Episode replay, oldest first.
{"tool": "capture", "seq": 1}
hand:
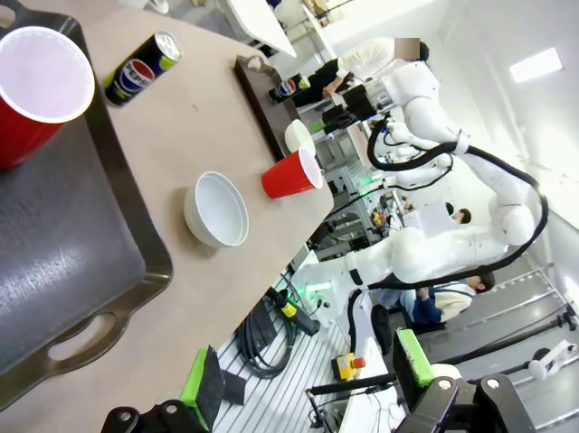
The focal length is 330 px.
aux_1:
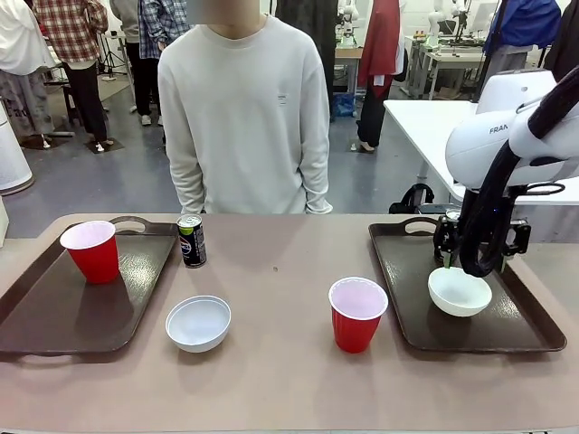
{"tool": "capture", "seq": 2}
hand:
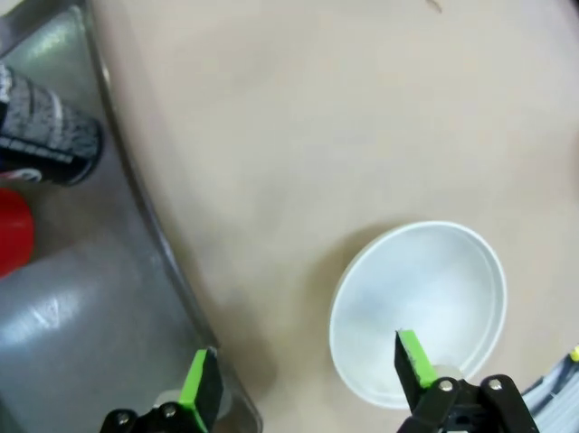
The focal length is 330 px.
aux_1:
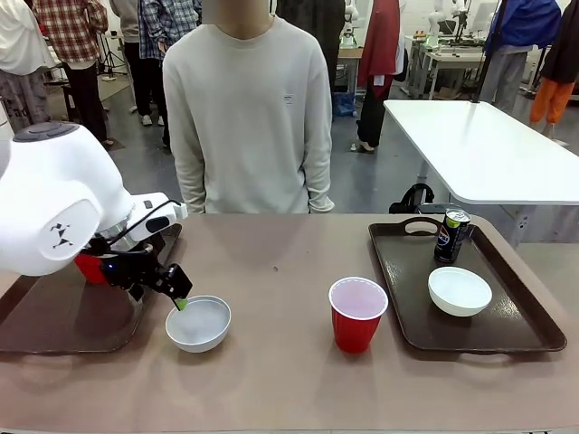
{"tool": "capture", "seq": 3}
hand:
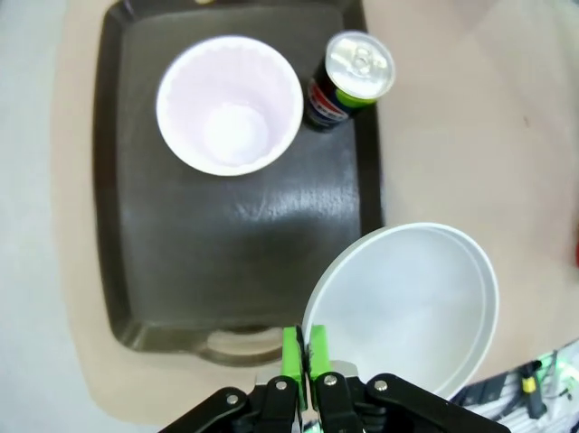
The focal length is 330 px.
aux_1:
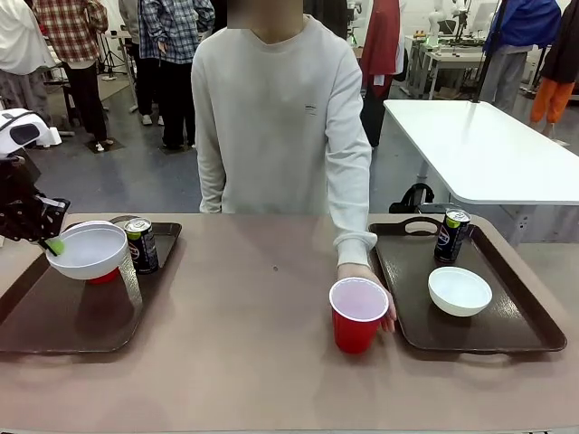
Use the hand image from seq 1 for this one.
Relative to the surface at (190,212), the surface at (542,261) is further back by 2.82 meters.
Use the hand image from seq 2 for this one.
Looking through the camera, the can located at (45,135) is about 0.12 meters away.
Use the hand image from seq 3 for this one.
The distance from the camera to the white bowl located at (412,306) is 0.17 meters.
